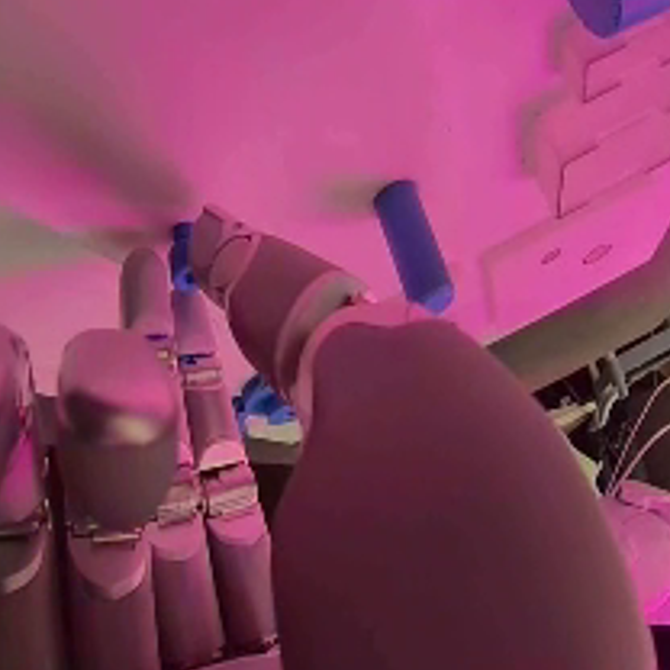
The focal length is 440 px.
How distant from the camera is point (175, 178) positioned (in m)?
0.130

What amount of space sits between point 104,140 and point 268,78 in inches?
1.90

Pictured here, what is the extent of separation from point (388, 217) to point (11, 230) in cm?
12.5

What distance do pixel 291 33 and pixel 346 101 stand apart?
0.029 m

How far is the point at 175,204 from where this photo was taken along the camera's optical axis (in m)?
0.139

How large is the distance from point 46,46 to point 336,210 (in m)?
0.113

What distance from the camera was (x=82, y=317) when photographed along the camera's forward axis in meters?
0.164

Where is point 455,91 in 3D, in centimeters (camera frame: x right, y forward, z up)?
(4.1, 13.7, 6.6)

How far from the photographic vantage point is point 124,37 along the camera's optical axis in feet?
0.291

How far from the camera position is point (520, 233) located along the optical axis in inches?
8.99

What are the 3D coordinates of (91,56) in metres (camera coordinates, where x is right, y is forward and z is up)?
(-0.057, 0.088, 0.056)

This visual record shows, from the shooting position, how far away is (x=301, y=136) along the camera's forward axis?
0.135 meters

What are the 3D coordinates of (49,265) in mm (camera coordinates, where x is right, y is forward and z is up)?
(-102, 136, 23)

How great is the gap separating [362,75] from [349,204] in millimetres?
52

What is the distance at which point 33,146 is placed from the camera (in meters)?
0.099

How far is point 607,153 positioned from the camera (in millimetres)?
155

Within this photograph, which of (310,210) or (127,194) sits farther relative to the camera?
(310,210)

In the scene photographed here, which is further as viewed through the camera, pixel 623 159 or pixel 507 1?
pixel 623 159

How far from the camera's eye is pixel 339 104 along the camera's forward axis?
130 mm

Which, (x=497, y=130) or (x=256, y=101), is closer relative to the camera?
(x=256, y=101)

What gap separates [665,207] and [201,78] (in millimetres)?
308
